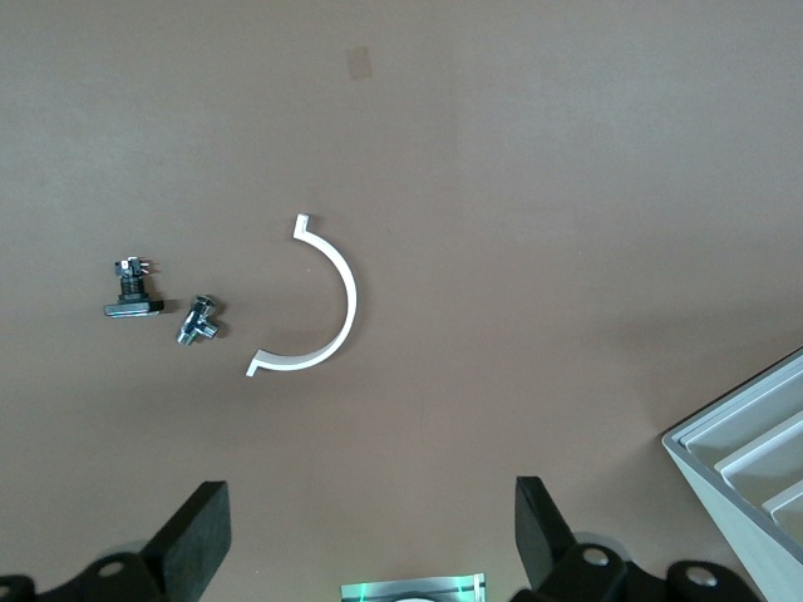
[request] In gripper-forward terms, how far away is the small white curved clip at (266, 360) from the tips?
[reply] about 392 millimetres
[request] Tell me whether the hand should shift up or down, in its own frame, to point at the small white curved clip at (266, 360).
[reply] down
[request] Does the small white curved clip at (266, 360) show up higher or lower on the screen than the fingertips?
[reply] higher
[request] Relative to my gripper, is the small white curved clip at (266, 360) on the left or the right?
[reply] left
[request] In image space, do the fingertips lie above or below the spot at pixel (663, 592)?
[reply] above
